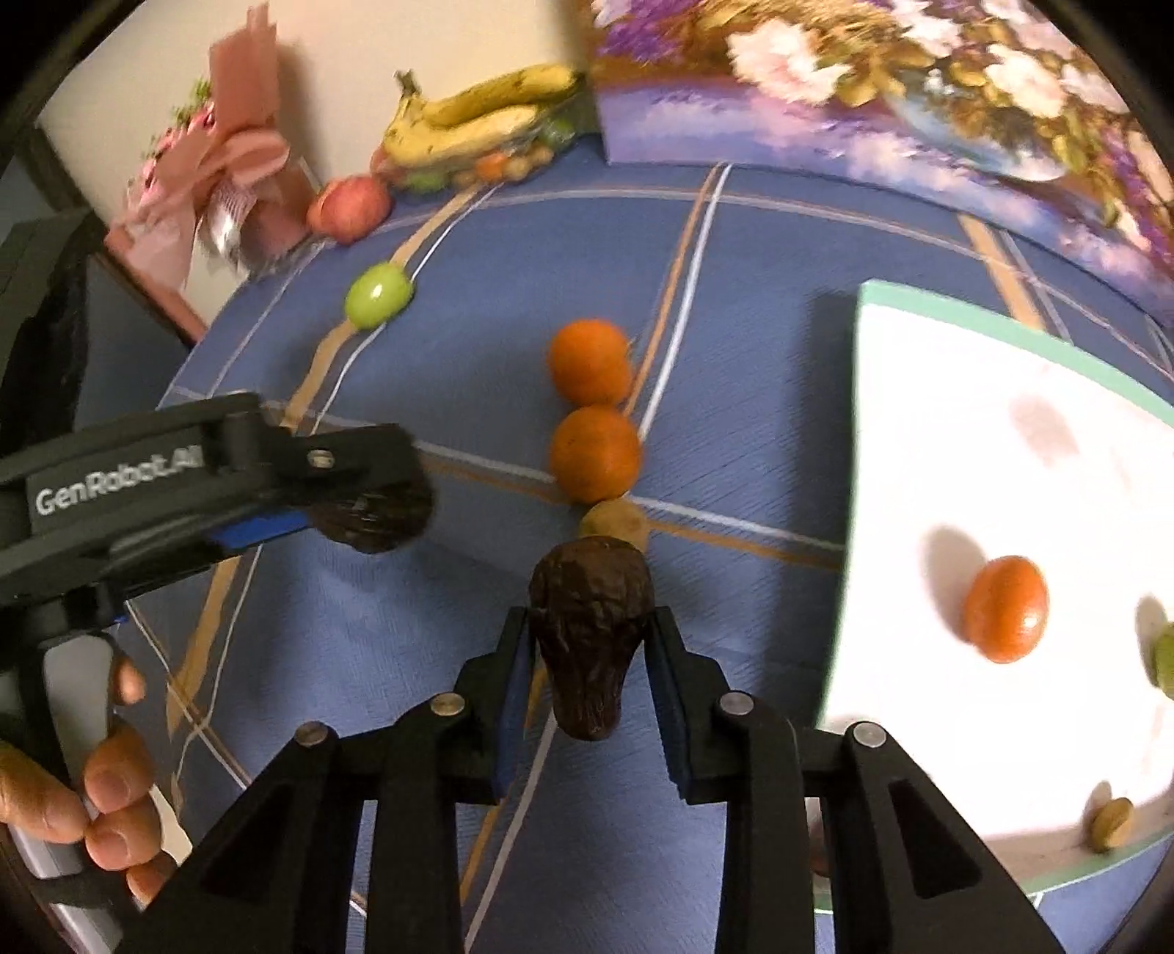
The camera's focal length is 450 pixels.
If a laser pointer held at the orange at 596,452 put its dot on the green fruit at 381,293, in which direction across the image was it shining, left or right?
=> left
If a sensor reports each object's distance from the lens in meters, which reading would be lower, the dark wrinkled fruit at 593,601 or the green fruit at 381,293?
=> the dark wrinkled fruit
If you convert top-origin pixel y to y-up coordinates using y' = height - y, which has the larger y', the green fruit at 381,293 or the dark wrinkled fruit at 593,601?
=> the green fruit
If the photo were rotated 180 degrees, would the dark wrinkled fruit at 593,601 be to the right or left of the green fruit at 381,293?
=> left
Suppose a laser rangefinder on the camera measures both. Which reflection returns later, the green fruit at 381,293 or the orange at 596,452?
=> the green fruit
